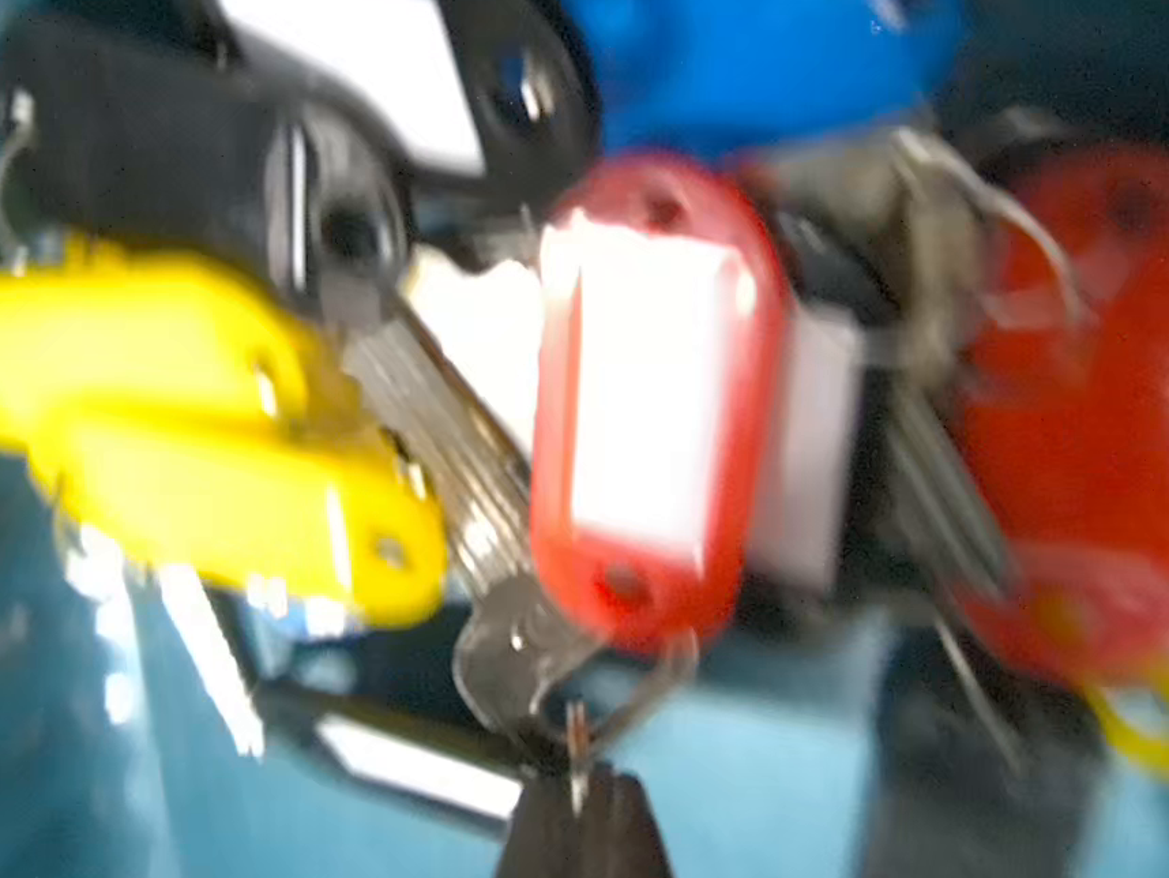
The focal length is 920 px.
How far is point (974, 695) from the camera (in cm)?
9.4
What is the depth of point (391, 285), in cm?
8.4
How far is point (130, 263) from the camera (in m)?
0.090
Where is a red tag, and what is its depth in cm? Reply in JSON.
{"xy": [664, 284], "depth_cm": 7.8}
